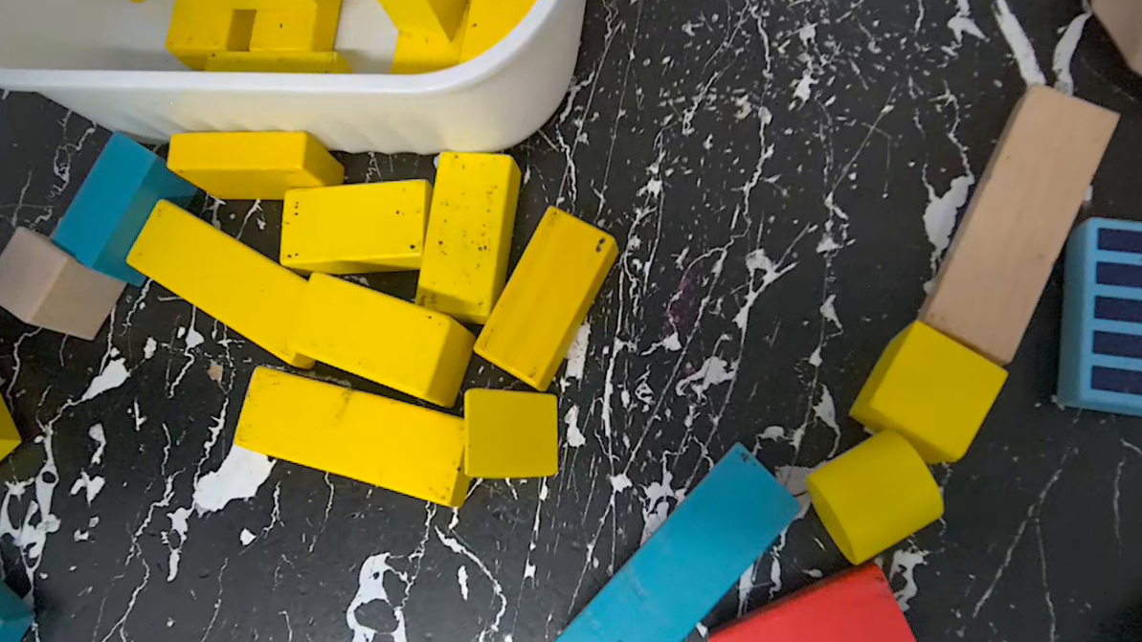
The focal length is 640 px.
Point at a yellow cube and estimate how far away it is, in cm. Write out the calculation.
Location: (930, 392)
Endpoints: (904, 437), (958, 342)
Apparent span = √((958 − 904)² + (437 − 342)²) = 109 px
Real span ≈ 3.2 cm
Distance = focal length × real span / apparent span = 640 × 3.2 / 109 = 18.8 cm
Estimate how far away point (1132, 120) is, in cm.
22.9
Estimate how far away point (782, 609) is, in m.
0.207
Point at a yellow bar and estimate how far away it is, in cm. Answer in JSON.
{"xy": [363, 435], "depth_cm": 23.8}
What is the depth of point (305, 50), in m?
0.266
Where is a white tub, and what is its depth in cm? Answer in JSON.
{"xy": [31, 17], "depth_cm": 25.7}
